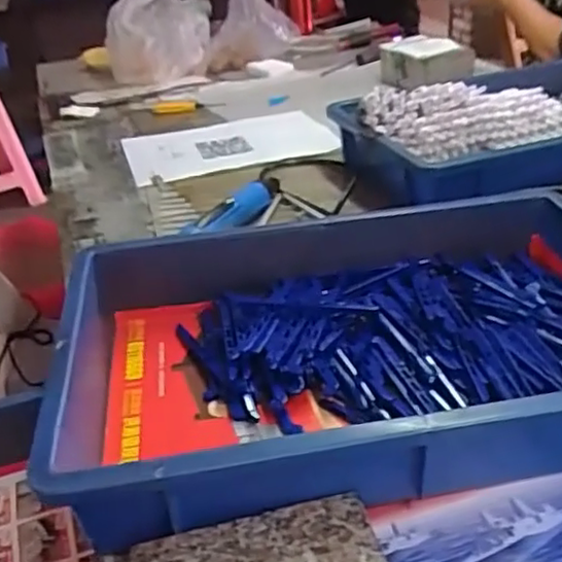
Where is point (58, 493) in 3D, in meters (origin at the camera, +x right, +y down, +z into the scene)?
(-0.114, 0.109, 0.343)

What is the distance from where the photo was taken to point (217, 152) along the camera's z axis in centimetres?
103.3

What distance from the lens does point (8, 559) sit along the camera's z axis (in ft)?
1.98

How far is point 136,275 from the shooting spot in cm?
60.0

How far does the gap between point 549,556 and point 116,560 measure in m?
0.25

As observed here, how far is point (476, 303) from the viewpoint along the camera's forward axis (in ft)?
1.79

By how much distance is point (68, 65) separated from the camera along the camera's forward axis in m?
1.60

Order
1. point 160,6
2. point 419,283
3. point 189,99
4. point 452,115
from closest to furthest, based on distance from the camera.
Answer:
point 419,283 < point 452,115 < point 189,99 < point 160,6

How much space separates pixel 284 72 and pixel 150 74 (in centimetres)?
25.8

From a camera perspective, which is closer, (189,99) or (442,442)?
(442,442)

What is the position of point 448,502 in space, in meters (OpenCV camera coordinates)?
(0.105, 0.139, 0.408)

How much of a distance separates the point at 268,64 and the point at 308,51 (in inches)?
7.39

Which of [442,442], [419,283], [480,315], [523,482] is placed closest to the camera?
[442,442]

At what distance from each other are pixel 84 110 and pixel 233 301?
83.9cm

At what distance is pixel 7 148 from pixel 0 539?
2322mm

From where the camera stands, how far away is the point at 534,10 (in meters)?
1.32

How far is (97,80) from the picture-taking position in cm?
148.5

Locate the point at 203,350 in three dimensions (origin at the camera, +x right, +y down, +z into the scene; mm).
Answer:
(-64, 59, 564)

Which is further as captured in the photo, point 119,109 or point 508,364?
point 119,109

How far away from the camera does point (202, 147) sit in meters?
1.07

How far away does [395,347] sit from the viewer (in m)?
0.52

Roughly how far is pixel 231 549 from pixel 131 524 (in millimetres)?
57

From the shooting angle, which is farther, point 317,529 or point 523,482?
point 523,482
